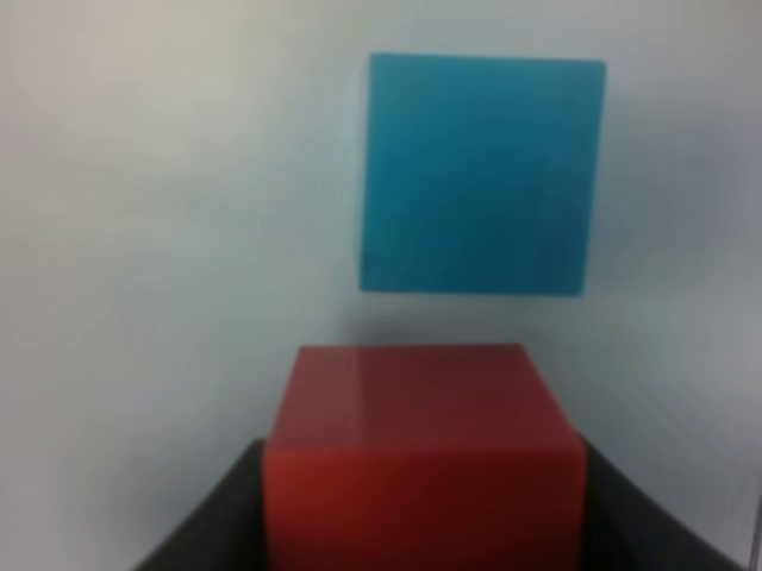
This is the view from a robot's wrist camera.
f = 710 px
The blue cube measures 0.04 m across.
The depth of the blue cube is 0.13 m.
